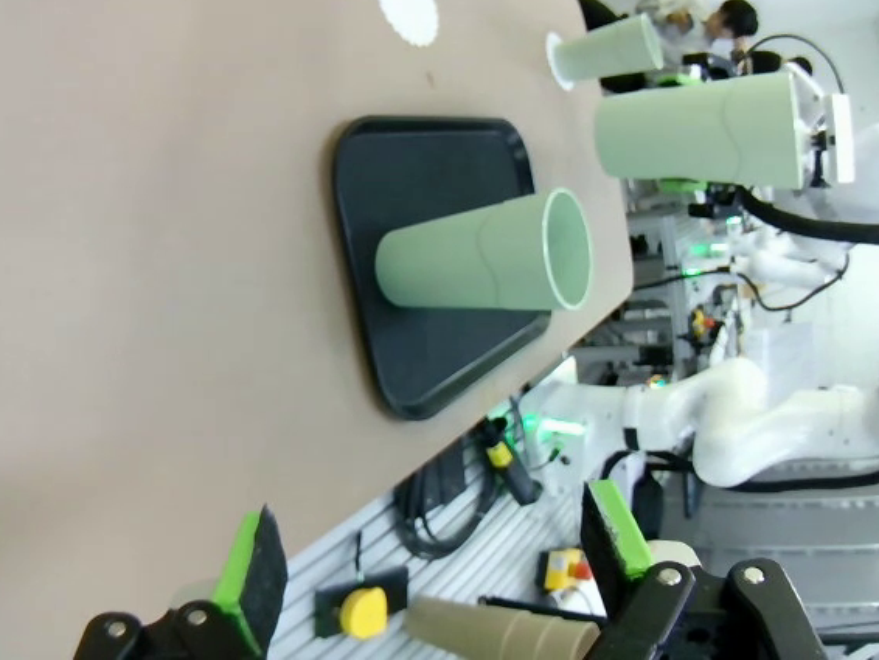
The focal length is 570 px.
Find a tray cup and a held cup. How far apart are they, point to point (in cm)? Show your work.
Tray cup: at (488, 247), depth ~ 38.5 cm
Held cup: at (698, 132), depth ~ 35.2 cm
Offset across the image ~ 17.2 cm
Depth offset = 38.5 - 35.2 = 3.3 cm
Distance = sqrt(offset across the image**2 + depth offset**2) = sqrt(17.2**2 + 3.3**2) = 17.5 cm
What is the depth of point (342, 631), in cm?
57.6
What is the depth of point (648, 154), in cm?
39.3
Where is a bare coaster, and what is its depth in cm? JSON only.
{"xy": [406, 0], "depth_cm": 52.5}
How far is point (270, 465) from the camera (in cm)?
37.2
